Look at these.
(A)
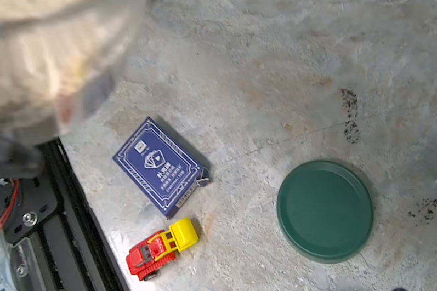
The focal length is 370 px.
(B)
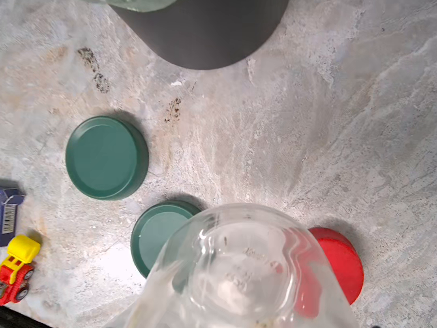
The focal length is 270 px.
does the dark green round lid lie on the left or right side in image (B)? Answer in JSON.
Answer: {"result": "left"}
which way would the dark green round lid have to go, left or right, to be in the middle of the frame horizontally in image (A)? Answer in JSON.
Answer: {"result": "left"}
